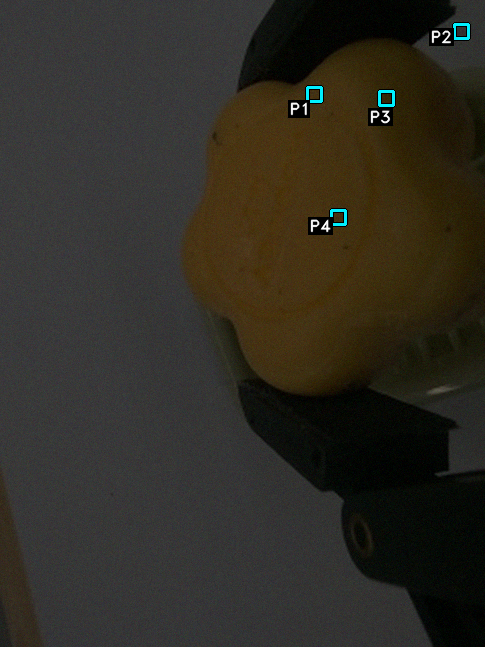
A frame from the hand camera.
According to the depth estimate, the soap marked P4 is 6.5cm from the camera.
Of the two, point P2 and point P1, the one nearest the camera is point P1.
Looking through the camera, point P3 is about 6.3cm away.
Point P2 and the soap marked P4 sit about 13.1cm from each other.
